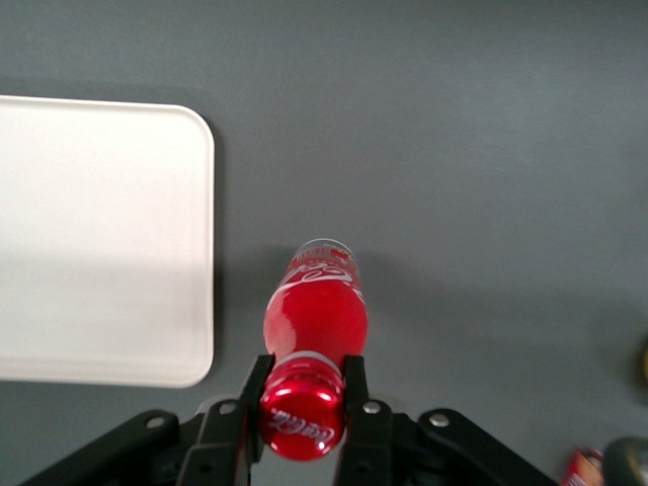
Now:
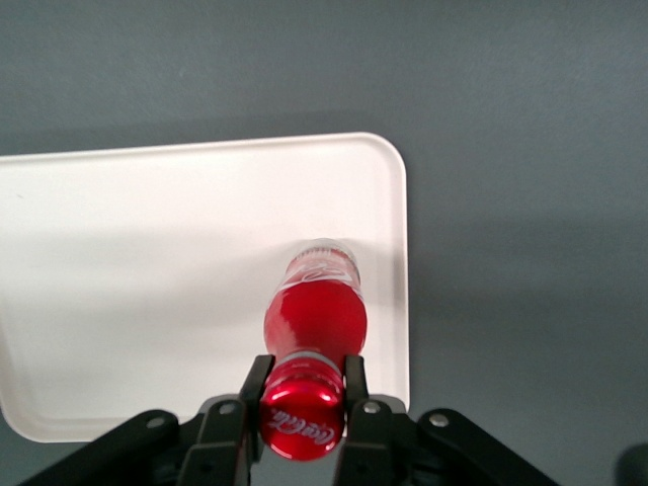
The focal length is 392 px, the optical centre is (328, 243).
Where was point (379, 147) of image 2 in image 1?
[197, 122]
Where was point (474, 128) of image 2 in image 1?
[283, 116]
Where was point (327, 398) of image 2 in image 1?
moved
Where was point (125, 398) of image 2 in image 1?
out of view
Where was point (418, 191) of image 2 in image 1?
[233, 166]
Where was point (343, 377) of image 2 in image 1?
on the gripper
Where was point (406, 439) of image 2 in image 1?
on the gripper
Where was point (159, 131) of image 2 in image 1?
[4, 84]
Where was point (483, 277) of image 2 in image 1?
[288, 252]
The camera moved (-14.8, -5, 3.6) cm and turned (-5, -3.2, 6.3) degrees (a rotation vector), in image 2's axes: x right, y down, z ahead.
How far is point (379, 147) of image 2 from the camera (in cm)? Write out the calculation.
In image 1: (197, 122)
Lens distortion: small
Corrected for the turn = (197, 122) rotated by (5, 3.2, -6.3) degrees = (203, 100)
Shift in x = 203 - 379 = -176 px
Pixels from centre = 203 - 328 = -125 px
Depth = (focal length * move right - pixels from centre * move ahead) / shift = (392 * (-14.8) - (-125) * 3.6) / (-176) = (-5801.6 - (-450)) / (-176) = -5351.6 / (-176) = 30.4 cm
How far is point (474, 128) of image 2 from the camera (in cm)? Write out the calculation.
In image 1: (283, 116)
Lens distortion: small
Corrected for the turn = (283, 116) rotated by (5, 3.2, -6.3) degrees = (288, 83)
Shift in x = 288 - 474 = -186 px
Pixels from centre = 288 - 328 = -40 px
Depth = (focal length * move right - pixels from centre * move ahead) / shift = (392 * (-14.8) - (-40) * 3.6) / (-186) = (-5801.6 - (-144)) / (-186) = -5657.6 / (-186) = 30.4 cm
